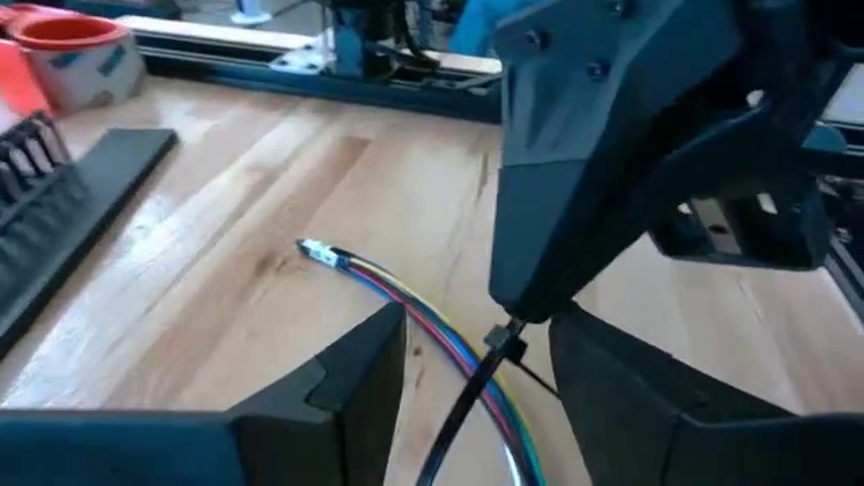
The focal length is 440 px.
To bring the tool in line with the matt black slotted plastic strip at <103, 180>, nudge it left.
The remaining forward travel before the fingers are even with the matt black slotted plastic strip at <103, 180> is 0.190 m.
